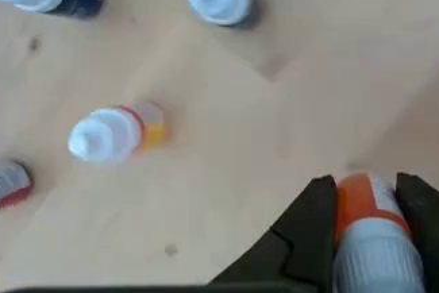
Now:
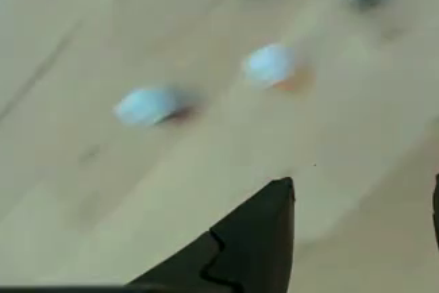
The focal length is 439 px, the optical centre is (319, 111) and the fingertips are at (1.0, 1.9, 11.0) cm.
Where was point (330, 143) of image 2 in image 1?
[223, 208]
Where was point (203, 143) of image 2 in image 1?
[55, 227]
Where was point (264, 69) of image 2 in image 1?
[110, 132]
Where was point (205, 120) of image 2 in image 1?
[47, 203]
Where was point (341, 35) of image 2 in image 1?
[209, 64]
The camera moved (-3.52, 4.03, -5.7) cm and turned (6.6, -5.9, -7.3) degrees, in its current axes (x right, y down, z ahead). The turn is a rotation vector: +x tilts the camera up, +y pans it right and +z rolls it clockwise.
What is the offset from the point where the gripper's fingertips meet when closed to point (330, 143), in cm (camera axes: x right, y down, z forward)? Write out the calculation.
Match in image 1: (223, 208)
Lens distortion: small
Without the rotation = (223, 208) rotated by (-6.6, 5.9, 7.3) degrees = (252, 250)
Disparity in y = 250 − 143 = 107 px
Pixels from centre = 250 − 111 = 139 px
Depth = (focal length × move down − pixels from centre × move ahead) ÷ disparity = (439 × 4.03 − 139 × (-5.7)) ÷ 107 = (1769.17 − (-792.3)) ÷ 107 = 2561.47 ÷ 107 = 23.9 cm
Right of the camera = (x − centre x) × depth ÷ focal length = (330 − 319) × 23.9 ÷ 439 = 0.6 cm
Down from the camera = (y − centre y) × depth ÷ focal length = (143 − 111) × 23.9 ÷ 439 = 1.7 cm
From the fingertips = (right, down, depth) − fingertips = (0.6, 1.7, 23.9) − (1.0, 1.9, 11.0) = (-0.4, -0.2, 12.9) cm
Would the fingertips close on that exact spot? no
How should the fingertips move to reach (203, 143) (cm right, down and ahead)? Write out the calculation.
Match in image 1: (55, 227)
Lens distortion: small
Without the rotation = (55, 227) rotated by (-6.6, 5.9, 7.3) degrees = (91, 243)
Disparity in x = 91 − 203 = -112 px
Pixels from centre = 91 − 319 = -228 px
Depth = (focal length × move right − pixels from centre × move ahead) ÷ disparity = (439 × (-3.52) − (-228) × (-5.7)) ÷ (-112) = (-1545.28 − 1299.6) ÷ (-112) = -2844.88 ÷ (-112) = 25.4 cm
Right of the camera = (x − centre x) × depth ÷ focal length = (203 − 319) × 25.4 ÷ 439 = -6.7 cm
Down from the camera = (y − centre y) × depth ÷ focal length = (143 − 111) × 25.4 ÷ 439 = 1.9 cm
From the fingertips = (right, down, depth) − fingertips = (-6.7, 1.9, 25.4) − (1.0, 1.9, 11.0) = (-7.7, 0.0, 14.4) cm
Would the fingertips close on that exact spot? no
